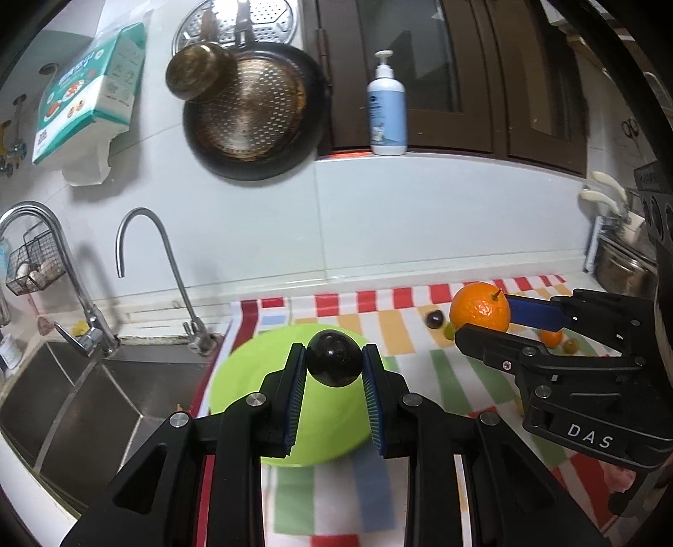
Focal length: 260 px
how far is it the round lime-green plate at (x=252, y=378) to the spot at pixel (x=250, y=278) 0.20m.
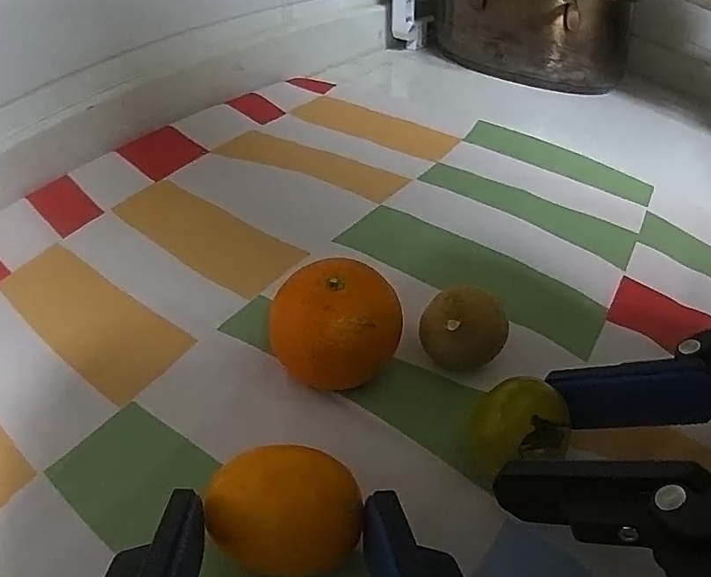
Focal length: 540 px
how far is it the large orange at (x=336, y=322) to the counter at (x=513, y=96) 0.34m.
